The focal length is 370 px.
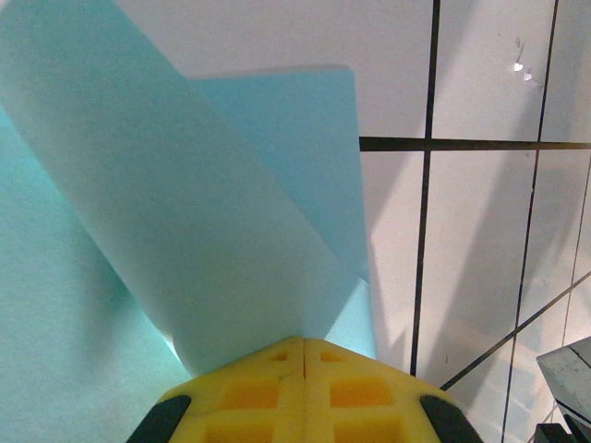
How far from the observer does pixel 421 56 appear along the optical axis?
109 mm

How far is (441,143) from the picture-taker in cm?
12.3

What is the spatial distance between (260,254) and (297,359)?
0.94 inches

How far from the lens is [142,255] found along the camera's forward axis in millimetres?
64

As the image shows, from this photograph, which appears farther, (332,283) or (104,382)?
(332,283)

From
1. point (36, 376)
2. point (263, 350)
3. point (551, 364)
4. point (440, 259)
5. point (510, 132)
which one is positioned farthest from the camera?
point (510, 132)

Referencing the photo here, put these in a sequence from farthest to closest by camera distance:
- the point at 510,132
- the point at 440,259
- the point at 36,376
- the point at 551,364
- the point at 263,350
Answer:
the point at 510,132, the point at 440,259, the point at 551,364, the point at 263,350, the point at 36,376

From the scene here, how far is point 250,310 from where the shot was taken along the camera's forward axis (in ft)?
0.266

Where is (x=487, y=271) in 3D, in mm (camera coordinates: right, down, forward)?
(87, 22, 163)

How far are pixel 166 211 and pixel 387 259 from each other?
0.236 ft

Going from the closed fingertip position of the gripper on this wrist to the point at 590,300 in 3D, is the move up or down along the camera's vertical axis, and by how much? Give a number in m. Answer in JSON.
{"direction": "down", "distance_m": 0.031}

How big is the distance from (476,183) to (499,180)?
0.021 meters

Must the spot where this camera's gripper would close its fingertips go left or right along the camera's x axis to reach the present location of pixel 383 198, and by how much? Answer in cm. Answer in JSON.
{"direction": "right", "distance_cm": 2.5}

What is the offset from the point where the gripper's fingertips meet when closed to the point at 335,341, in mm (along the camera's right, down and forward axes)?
(10, -2, 8)

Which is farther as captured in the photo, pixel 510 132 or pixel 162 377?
pixel 510 132

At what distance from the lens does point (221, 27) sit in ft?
0.226

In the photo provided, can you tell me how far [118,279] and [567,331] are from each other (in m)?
0.326

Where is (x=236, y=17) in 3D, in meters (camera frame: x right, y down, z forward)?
(-0.011, -0.040, 0.070)

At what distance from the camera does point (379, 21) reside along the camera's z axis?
95mm

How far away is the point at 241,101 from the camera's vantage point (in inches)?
2.91

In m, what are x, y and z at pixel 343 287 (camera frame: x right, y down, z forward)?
(0.014, 0.018, 0.100)

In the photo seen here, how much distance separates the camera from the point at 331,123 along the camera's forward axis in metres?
0.090

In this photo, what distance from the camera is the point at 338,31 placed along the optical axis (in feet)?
0.285

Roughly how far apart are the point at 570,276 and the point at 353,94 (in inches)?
9.85

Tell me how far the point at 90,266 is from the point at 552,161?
0.224m

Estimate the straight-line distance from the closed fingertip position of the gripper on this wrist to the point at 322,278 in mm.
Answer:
21
